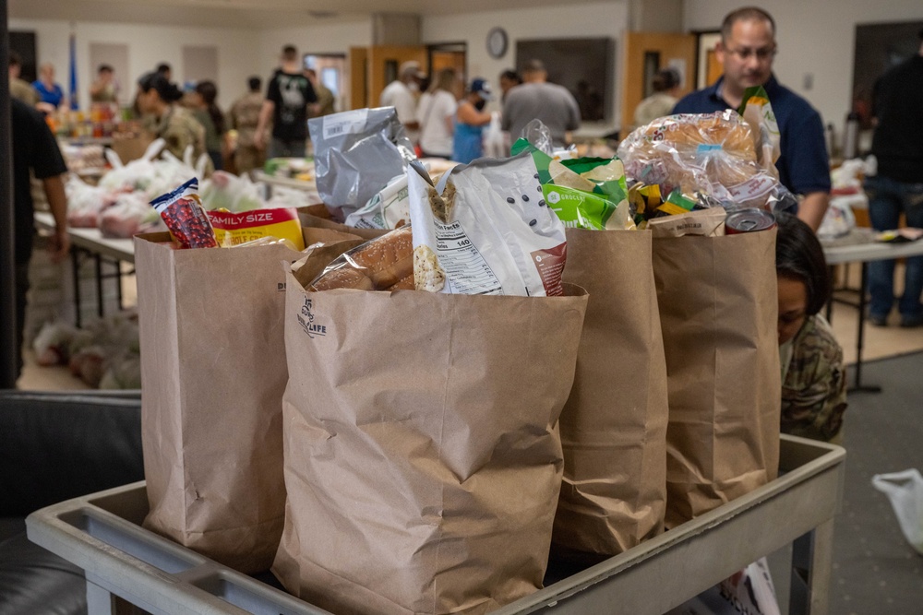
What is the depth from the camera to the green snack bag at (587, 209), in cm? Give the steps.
Opposite edges: (546, 202), (630, 219)
Real size across the line of sight ≈ 7.7 cm
Size in pixels = √((630 − 546)² + (219 − 202)²) = 86 px
Focal length ≈ 960 px
Depth = focal length × real size ÷ size in pixels = 960 × 7.7 ÷ 86 = 86.0 cm
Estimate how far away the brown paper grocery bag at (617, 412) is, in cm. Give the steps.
Opposite edges: (621, 230), (606, 555)
Real size across the line of sight ≈ 30.0 cm
Size in pixels = √((621 − 606)² + (555 − 230)²) = 325 px
Depth = focal length × real size ÷ size in pixels = 960 × 30.0 ÷ 325 = 88.6 cm
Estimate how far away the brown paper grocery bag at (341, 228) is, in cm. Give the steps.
Opposite edges: (299, 215), (387, 231)
Real size across the line of sight ≈ 9.7 cm
Size in pixels = √((387 − 299)² + (231 − 215)²) = 89 px
Depth = focal length × real size ÷ size in pixels = 960 × 9.7 ÷ 89 = 104.6 cm
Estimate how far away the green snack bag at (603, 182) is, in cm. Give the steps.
Opposite edges: (568, 159), (618, 203)
Real size across the line of sight ≈ 6.4 cm
Size in pixels = √((618 − 568)² + (203 − 159)²) = 67 px
Depth = focal length × real size ÷ size in pixels = 960 × 6.4 ÷ 67 = 91.7 cm
